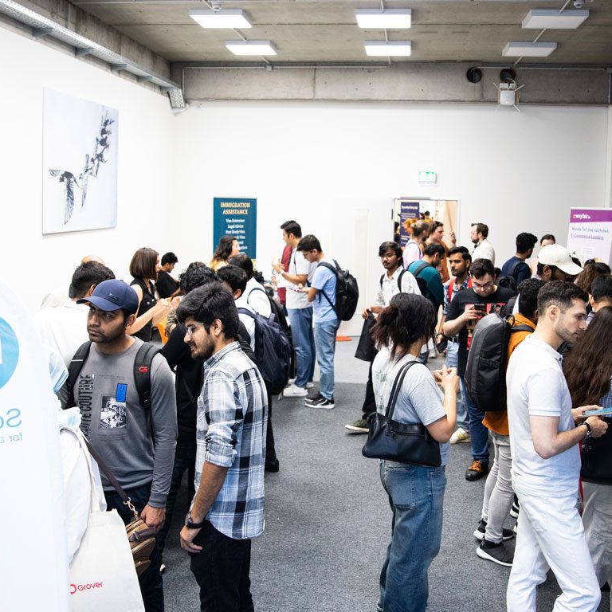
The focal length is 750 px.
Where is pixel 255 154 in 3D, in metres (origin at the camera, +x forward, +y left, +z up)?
(12.20, 0.82, 2.44)

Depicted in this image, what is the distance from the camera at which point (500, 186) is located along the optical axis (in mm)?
11906

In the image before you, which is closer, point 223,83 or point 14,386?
point 14,386

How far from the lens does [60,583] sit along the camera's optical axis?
181 centimetres

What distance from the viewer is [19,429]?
1.77m

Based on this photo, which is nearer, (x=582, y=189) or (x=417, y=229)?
(x=417, y=229)

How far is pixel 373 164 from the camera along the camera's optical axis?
39.4 feet

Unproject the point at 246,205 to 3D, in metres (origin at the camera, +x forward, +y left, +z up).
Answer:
(12.25, 0.96, 1.64)

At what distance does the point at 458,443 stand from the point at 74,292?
365cm

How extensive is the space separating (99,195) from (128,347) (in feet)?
22.2

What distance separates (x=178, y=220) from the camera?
12.5m

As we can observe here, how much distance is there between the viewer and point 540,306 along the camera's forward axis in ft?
9.54

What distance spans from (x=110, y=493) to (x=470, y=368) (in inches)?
79.9

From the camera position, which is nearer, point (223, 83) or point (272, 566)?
point (272, 566)

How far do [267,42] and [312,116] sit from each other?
6.43 ft

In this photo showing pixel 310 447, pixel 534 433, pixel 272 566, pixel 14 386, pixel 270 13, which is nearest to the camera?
pixel 14 386

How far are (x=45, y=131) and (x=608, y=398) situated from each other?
6.61m

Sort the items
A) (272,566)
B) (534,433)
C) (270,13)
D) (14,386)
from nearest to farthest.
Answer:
1. (14,386)
2. (534,433)
3. (272,566)
4. (270,13)

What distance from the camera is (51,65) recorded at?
26.5 ft

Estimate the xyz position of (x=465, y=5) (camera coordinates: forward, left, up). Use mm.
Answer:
(8217, -1733, 3261)

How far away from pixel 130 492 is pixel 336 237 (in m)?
9.07

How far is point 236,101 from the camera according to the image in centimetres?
1211

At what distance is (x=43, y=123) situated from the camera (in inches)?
311
